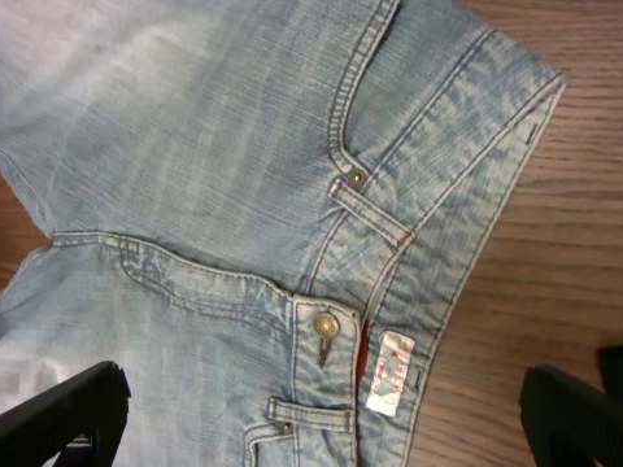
Comparing the point at [138, 376] with the point at [330, 258], the object at greater depth is the point at [138, 376].
The depth of the point at [223, 139] exceeds that of the point at [519, 132] by 70 millimeters.
Along the camera's viewing axis, the point at [310, 357] is 265 millimeters out.
